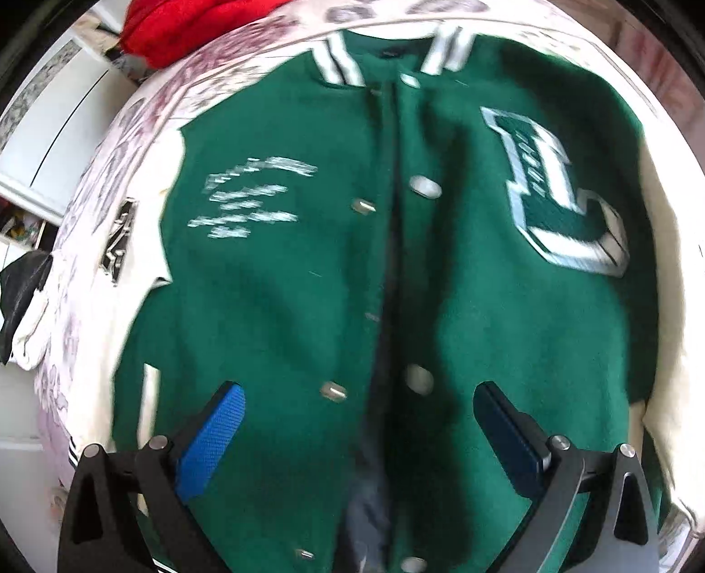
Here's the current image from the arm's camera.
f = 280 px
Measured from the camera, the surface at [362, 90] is 8.2 inches away.
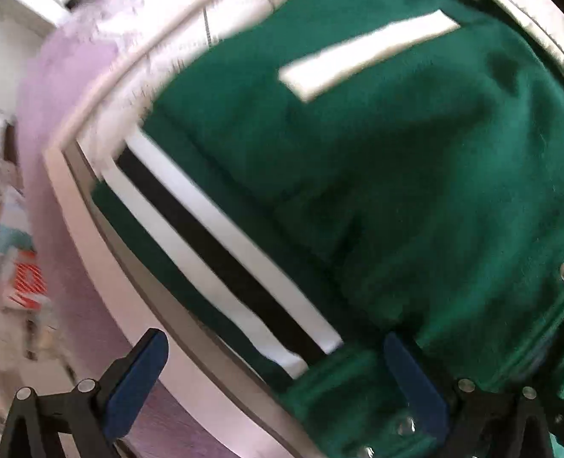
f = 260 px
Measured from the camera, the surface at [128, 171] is 4.5 inches away.
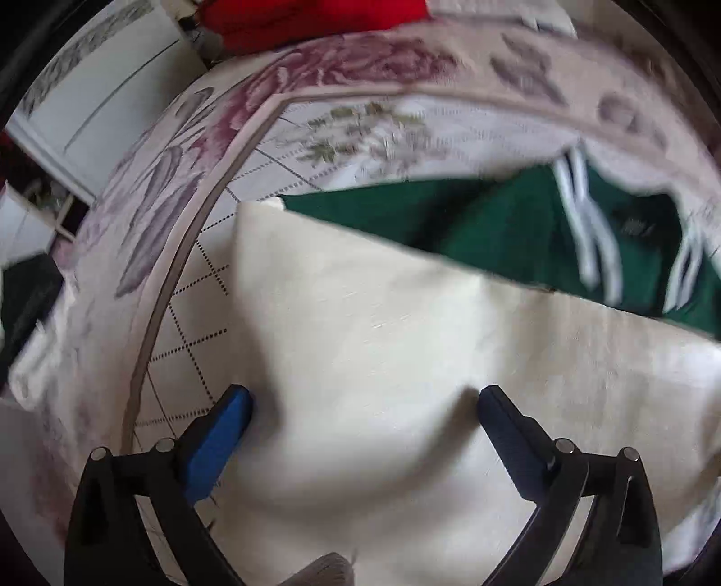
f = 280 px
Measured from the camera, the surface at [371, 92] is 10.5 inches away.
